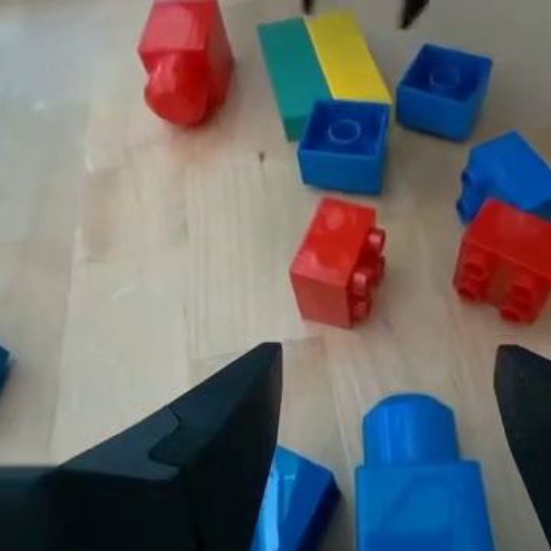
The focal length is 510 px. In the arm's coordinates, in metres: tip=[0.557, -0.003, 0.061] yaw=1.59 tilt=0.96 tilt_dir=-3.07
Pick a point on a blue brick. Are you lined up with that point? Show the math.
Blue brick: pixel (416, 477)
Spot straight below the gripper: (393, 422)
Offset right in the image ≈ 0.005 m
Offset up in the image ≈ -0.015 m
Image right, in the arm's axes = (cos(yaw), sin(yaw)) = (cos(1.59), sin(1.59)) = (-0.019, 1.000)
Image up, in the arm's axes = (-sin(yaw), cos(yaw)) = (-1.000, -0.019)
Move = offset right × image right + offset up × image up = 0.005 × (-0.019, 1.000) + (-0.015) × (-1.000, -0.019) = (0.015, 0.005) m
Goal = tip + move = (0.557, -0.003) + (0.015, 0.005) = (0.572, 0.002) m
Length of the move = √(0.015² + 0.005²) = 0.016 m
Lined up (within 0.02 m)? 0.016 < 0.02, so yes
